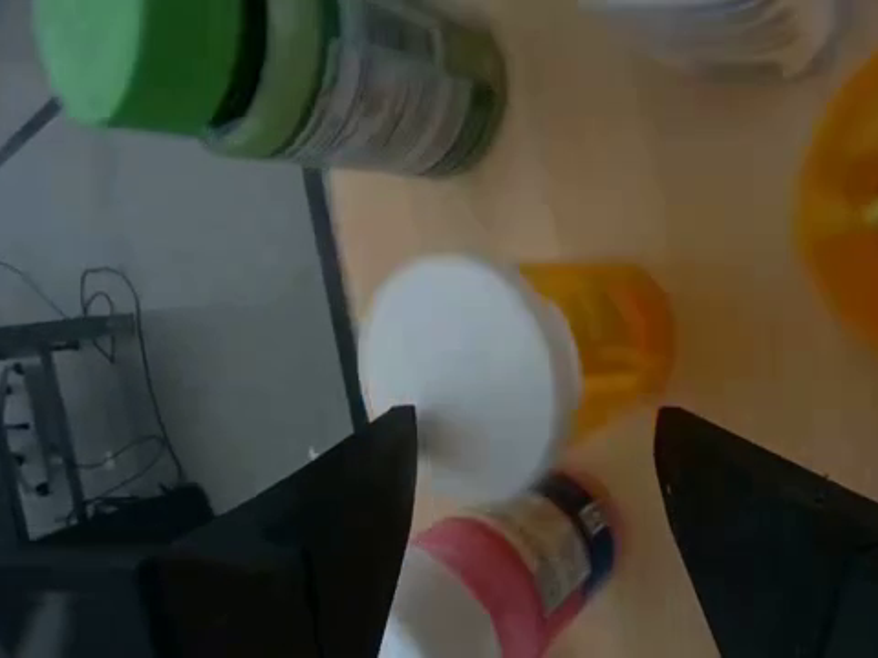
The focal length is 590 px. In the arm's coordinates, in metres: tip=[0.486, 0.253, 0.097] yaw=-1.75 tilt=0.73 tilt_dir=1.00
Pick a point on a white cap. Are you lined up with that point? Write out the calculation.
White cap: at (467, 344)
Spot straight below the gripper: (549, 437)
Gap right in the image ≈ -0.003 m
Gap up in the image ≈ 0.019 m
Image right, in the arm's axes = (cos(yaw), sin(yaw)) = (cos(-1.75), sin(-1.75)) = (-0.178, -0.984)
Image up, in the arm's axes = (-sin(yaw), cos(yaw)) = (0.984, -0.178)
Move = gap right × image right + gap up × image up = -0.003 × (-0.178, -0.984) + 0.019 × (0.984, -0.178) = (0.019, 0.000) m
Goal = tip + move = (0.486, 0.253) + (0.019, 0.000) = (0.505, 0.253) m
Length of the move = √(0.019² + 0.000²) = 0.019 m
Lined up (within 0.02 m)? 0.019 < 0.02, so yes
